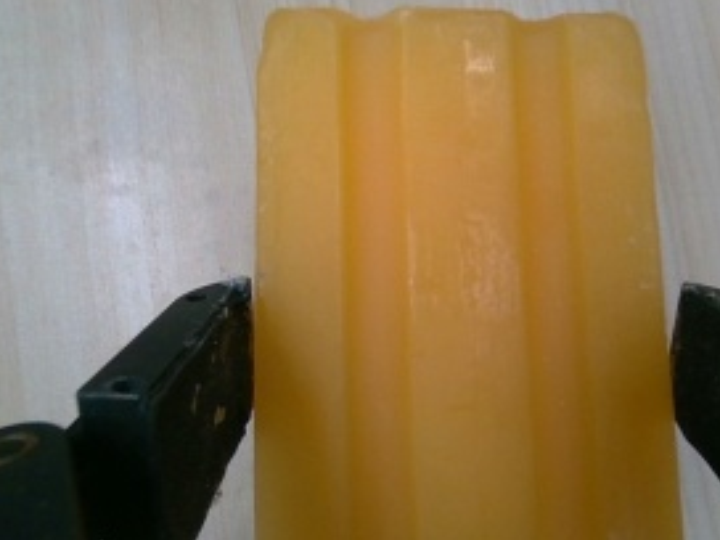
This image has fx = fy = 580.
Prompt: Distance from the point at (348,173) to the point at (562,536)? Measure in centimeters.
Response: Close to 7.4 centimeters.

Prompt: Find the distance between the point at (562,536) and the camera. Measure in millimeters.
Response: Around 96 millimeters.

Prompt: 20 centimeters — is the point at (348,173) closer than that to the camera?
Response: Yes.

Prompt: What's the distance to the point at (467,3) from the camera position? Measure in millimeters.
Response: I'd say 191 millimeters.

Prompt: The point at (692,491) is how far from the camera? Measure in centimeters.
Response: The point at (692,491) sits about 17.4 centimeters away.

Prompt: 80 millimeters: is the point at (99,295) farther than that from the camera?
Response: Yes.

